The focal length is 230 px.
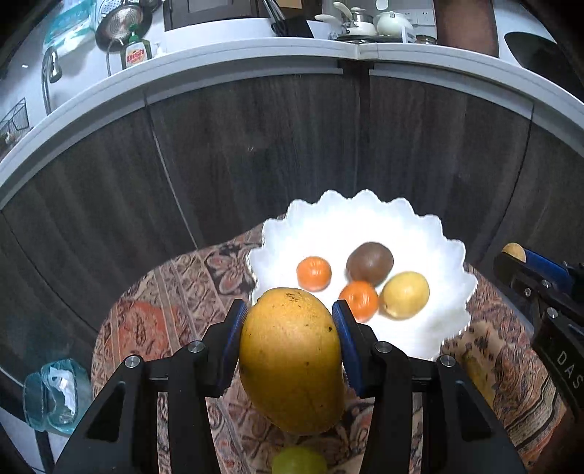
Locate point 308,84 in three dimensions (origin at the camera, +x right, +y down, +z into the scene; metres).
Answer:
(0.039, -0.325, 0.362)

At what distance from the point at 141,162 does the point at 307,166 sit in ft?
1.14

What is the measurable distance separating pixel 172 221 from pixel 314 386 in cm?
41.5

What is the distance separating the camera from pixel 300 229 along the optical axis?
331 millimetres

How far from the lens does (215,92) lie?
0.30 m

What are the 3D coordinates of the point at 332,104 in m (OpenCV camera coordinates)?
(0.093, -0.313, 0.412)

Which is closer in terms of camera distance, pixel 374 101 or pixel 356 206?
pixel 356 206

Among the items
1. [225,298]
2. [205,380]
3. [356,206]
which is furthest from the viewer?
[356,206]

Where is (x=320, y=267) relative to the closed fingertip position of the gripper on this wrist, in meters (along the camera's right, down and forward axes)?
(0.039, -0.010, 0.147)

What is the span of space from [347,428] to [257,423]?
91 millimetres

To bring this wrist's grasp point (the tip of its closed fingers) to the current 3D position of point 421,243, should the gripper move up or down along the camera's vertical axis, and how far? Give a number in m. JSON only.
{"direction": "up", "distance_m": 0.041}

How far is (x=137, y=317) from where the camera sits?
0.898 ft

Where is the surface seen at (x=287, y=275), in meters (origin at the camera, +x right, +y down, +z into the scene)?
(-0.003, 0.036, 0.293)

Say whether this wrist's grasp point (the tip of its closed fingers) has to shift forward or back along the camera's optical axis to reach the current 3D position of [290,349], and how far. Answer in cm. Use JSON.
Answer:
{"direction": "back", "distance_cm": 4.7}

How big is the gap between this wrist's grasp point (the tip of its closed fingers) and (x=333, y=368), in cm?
5.1

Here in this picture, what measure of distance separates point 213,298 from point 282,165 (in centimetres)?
30.2

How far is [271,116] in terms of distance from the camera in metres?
0.37

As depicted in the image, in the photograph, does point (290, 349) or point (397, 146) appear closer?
point (290, 349)

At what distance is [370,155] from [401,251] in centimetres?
29.0

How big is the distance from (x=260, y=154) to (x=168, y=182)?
18.4 centimetres

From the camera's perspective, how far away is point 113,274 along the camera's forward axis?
38.0 cm

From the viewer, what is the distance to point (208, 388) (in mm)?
61

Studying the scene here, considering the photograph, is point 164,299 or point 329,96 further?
point 329,96

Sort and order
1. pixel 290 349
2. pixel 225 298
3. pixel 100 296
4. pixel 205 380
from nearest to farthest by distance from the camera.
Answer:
pixel 205 380, pixel 290 349, pixel 225 298, pixel 100 296

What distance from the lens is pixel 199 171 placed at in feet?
1.22

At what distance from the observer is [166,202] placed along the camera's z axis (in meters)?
0.37

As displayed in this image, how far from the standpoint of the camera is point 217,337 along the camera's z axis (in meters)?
0.08
